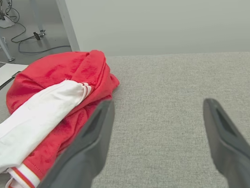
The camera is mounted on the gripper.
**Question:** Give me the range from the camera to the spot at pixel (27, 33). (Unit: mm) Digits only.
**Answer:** 1702

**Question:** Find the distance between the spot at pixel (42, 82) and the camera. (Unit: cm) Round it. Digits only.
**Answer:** 33

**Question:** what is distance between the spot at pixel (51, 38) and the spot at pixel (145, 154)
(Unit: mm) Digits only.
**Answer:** 1477

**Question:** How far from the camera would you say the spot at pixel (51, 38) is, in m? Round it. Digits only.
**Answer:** 1.57

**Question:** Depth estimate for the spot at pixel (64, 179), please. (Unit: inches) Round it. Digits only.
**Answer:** 3

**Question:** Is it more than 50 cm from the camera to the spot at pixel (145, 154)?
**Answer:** No

